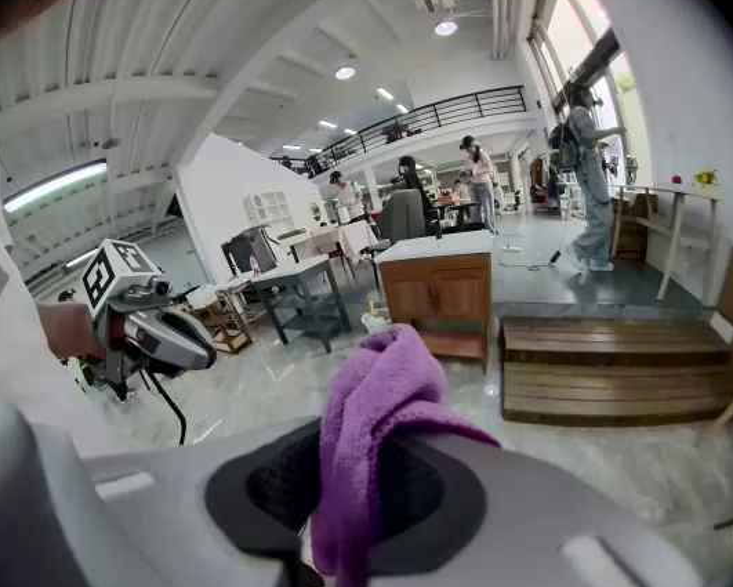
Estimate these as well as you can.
10 ft — is the spot at [434, 347] closer than that to the camera? Return a boolean.
Answer: True
Is it the cloth seen at [370, 416] or the spot at [472, 274] that's farther from the camera?
Answer: The spot at [472, 274]
What's the distance from my viewpoint to the spot at [532, 311]? Use feet.
Answer: 4.1 ft
does the spot at [202, 435] sit closer to the lens than the spot at [227, 403] does
Return a boolean.
Answer: True
